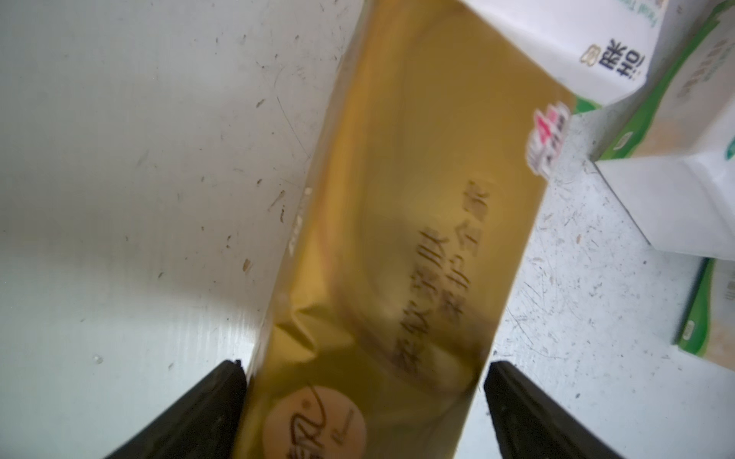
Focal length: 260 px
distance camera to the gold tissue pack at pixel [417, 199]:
76 millimetres
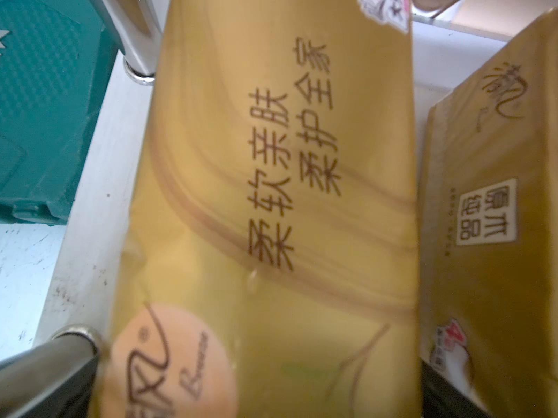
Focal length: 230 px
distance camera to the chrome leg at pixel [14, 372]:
69 millimetres
